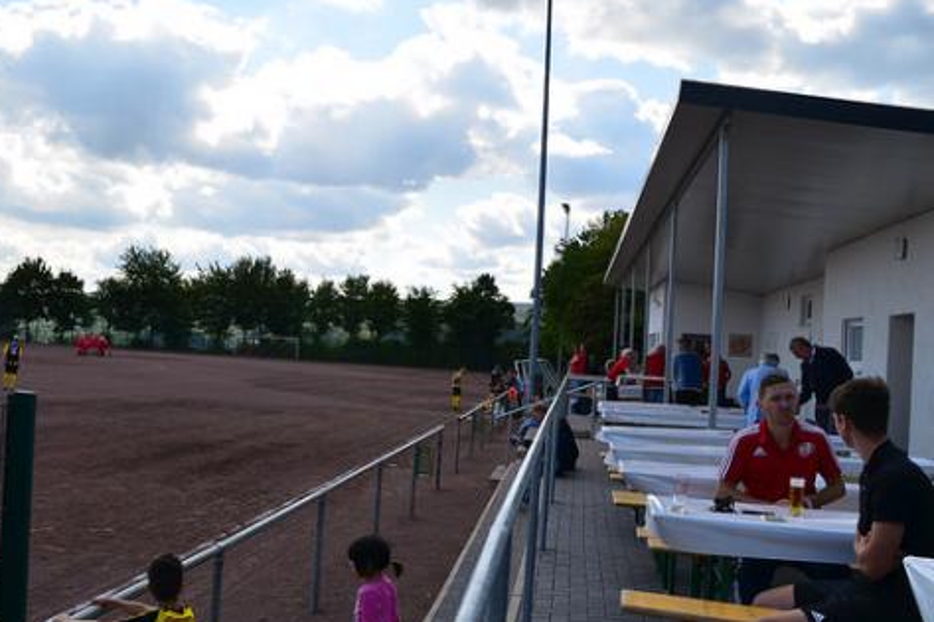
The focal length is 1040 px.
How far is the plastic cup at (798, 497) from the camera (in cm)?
520.9
